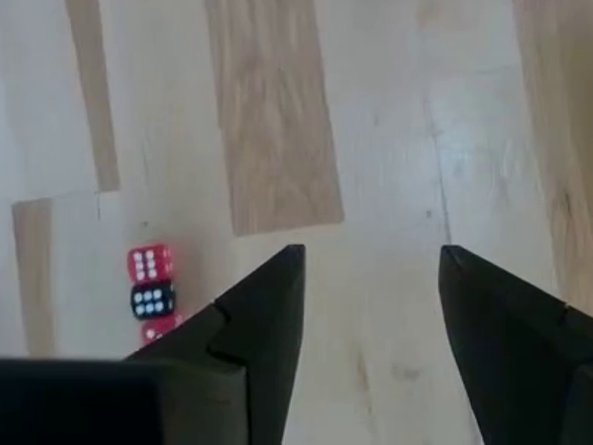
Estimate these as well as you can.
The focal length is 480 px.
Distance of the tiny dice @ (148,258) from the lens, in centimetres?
Around 18.4 cm.
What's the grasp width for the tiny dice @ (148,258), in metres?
That'd be about 0.016 m.
